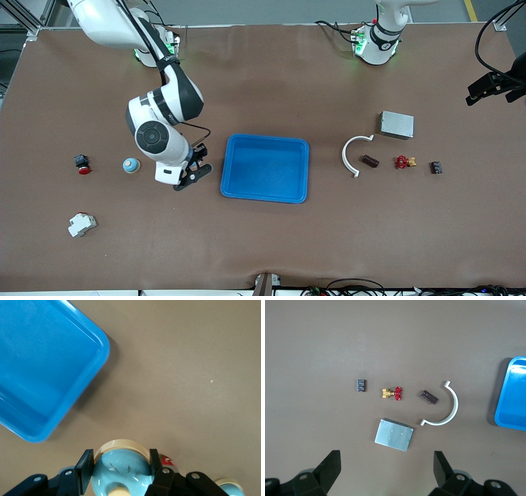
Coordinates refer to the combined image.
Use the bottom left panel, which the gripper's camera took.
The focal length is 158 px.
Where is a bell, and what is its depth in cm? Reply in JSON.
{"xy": [120, 469], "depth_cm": 13.3}
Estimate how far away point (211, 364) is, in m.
0.289
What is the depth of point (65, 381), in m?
0.305
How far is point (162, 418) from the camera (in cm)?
32.1
